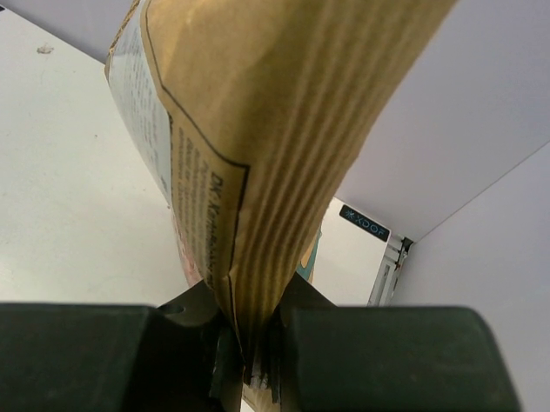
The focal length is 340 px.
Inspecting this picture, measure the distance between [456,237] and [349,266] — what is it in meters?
0.190

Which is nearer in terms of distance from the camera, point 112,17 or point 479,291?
point 479,291

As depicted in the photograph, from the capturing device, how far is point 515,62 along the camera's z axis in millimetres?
422

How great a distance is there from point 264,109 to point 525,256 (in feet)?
1.483

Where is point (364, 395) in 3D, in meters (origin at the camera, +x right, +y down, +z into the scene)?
(0.008, 0.016, 0.029)

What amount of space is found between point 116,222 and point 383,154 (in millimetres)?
474

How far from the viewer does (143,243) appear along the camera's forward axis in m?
0.558

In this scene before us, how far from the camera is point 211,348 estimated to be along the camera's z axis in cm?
7.0

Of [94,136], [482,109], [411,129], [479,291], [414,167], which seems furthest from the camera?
[94,136]

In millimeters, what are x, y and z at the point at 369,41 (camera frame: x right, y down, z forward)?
(13, -23, 48)

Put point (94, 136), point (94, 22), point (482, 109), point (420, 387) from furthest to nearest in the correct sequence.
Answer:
point (94, 22) > point (94, 136) > point (482, 109) > point (420, 387)

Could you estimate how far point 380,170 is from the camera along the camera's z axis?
24.87 inches

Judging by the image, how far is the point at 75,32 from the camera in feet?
2.430

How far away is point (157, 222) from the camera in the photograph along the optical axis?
58.4 cm

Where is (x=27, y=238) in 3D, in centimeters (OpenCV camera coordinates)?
(-37.8, 5.0, 51.5)

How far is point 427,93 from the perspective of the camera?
0.497 meters

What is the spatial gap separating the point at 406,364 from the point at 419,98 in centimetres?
54.9

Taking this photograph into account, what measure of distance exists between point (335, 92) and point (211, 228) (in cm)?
3.3

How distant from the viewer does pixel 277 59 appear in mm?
48

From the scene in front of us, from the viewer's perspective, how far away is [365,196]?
69.1cm

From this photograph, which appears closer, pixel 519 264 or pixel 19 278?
pixel 519 264

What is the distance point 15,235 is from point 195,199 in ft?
1.927

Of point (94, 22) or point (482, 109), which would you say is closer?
point (482, 109)
